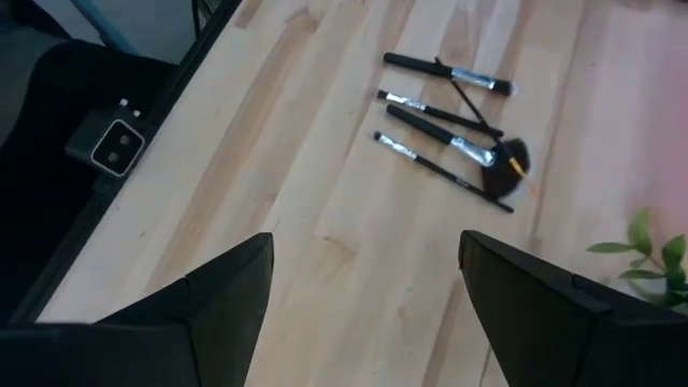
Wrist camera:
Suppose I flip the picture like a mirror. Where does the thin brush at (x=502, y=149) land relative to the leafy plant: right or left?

Right.

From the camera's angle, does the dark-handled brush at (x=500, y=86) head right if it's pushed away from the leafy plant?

No.

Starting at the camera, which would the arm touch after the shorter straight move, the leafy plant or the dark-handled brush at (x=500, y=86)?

The leafy plant.

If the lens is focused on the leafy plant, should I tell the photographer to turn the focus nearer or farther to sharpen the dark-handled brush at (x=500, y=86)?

Farther.

